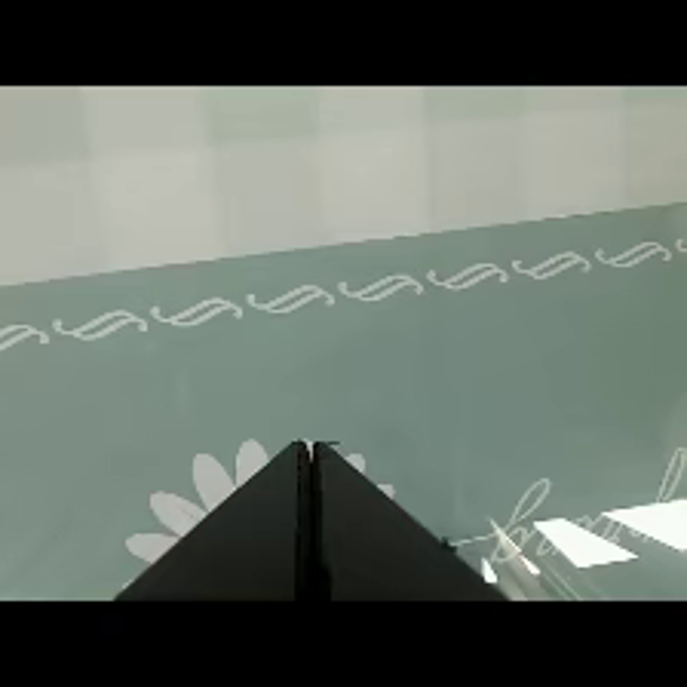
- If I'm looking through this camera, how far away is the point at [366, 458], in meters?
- Approx. 0.294 meters
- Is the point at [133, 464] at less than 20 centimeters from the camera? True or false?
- False
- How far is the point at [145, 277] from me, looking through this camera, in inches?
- Approx. 10.3 inches
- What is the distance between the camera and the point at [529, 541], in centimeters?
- Approx. 31.7 centimeters
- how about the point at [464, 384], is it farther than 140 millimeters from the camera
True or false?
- True
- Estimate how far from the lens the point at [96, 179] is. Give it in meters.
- Approx. 0.249 meters
